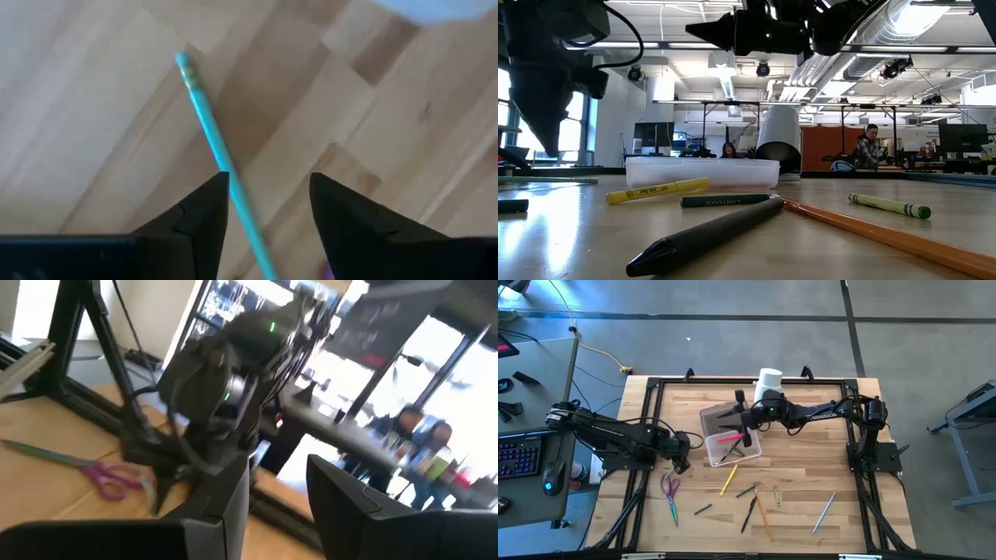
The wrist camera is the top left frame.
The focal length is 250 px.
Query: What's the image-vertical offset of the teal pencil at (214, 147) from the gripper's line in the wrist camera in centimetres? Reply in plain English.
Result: 0.3 centimeters up in the tool frame.
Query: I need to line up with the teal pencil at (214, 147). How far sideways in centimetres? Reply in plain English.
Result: Probably 3.1 centimeters left.
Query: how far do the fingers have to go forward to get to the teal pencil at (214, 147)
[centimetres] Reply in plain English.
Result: 3.7 centimeters or so.
